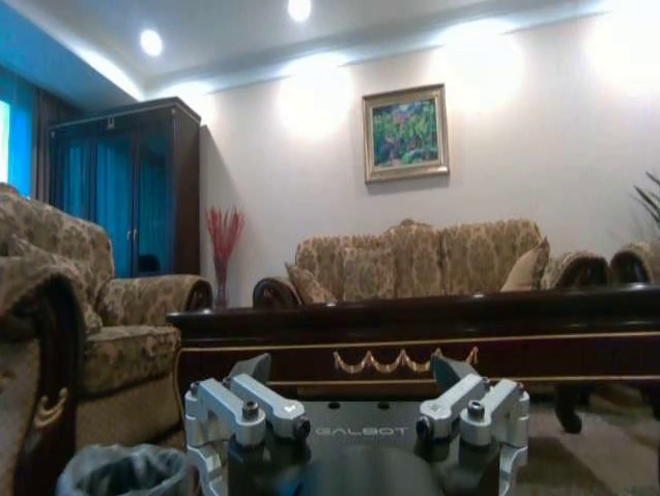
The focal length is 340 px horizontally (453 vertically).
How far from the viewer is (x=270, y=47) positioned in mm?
3574

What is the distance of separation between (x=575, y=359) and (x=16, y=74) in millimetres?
4943

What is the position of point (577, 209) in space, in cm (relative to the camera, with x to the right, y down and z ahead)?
(214.4, -25.2, 286.4)

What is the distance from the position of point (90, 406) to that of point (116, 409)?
13.5 cm

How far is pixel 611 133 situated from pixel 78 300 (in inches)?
151.18

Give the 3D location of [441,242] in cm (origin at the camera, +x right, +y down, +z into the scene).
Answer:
(95.4, -3.8, 285.1)

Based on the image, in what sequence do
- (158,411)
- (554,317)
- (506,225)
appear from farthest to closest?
(506,225)
(158,411)
(554,317)

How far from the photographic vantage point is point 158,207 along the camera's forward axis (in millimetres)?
3358

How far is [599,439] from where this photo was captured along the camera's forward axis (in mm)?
1465

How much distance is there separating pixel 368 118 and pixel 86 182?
299.2 cm

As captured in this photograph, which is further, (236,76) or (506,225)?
(236,76)

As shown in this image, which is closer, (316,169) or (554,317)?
(554,317)

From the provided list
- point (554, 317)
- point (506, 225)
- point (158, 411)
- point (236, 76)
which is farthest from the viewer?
point (236, 76)

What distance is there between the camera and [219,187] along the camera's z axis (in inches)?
143.92

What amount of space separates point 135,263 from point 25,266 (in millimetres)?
2401

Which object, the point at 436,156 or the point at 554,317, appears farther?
the point at 436,156

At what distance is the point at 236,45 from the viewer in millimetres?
3522

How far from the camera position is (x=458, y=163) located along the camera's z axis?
3126mm

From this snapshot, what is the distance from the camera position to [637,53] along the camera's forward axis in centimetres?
287.5

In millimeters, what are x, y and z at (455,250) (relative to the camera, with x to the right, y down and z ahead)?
(1040, 15, 2772)

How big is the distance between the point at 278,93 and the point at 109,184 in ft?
6.21

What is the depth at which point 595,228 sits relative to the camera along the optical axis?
282.0 centimetres

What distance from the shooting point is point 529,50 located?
3.08m
